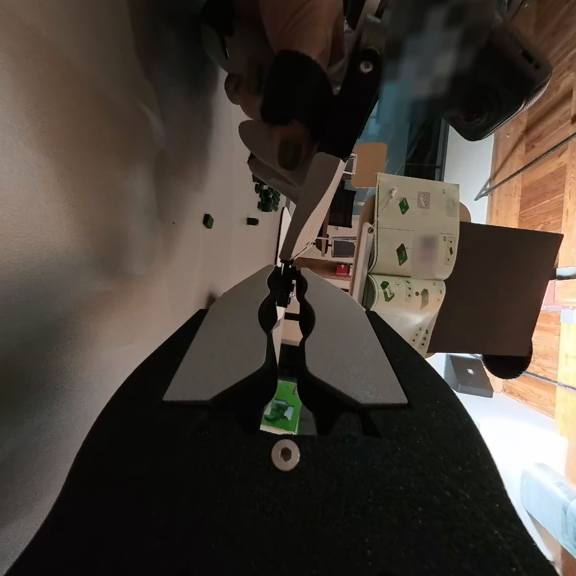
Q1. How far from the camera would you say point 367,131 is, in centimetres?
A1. 433.9 cm.

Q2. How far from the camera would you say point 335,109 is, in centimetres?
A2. 10.8 cm.

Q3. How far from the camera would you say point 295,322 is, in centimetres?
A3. 401.3 cm.

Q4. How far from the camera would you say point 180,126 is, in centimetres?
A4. 13.7 cm.

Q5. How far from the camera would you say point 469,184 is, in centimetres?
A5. 365.9 cm.

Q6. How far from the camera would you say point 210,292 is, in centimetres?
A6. 19.9 cm.

